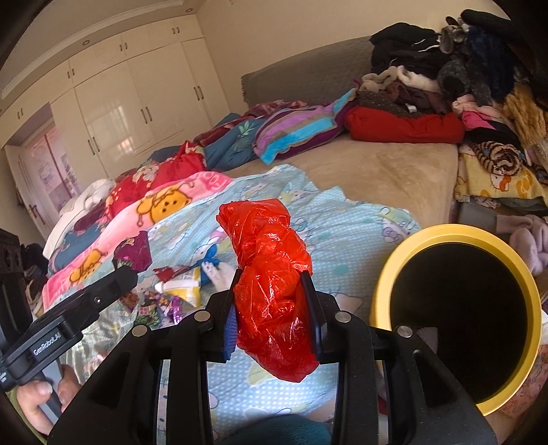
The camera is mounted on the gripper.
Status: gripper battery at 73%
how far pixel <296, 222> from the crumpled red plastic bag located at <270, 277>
approx 12.6 inches
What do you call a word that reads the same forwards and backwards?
A palindrome
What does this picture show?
A black gripper holds a crumpled red plastic bag in a messy bedroom, with a yellow-rimmed round container on the right and clothes and bedding piled behind.
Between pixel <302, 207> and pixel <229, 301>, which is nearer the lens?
Looks like pixel <229, 301>.
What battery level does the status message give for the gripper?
The gripper battery is at 73%.
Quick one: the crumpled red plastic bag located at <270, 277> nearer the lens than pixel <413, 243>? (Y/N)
Y
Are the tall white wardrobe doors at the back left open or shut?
The tall white wardrobe doors are shut.
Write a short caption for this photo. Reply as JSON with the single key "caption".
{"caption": "A gripper in a cluttered bedroom with piles of clothes and bedding"}
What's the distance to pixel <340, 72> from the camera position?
About 46.9 inches from the camera.
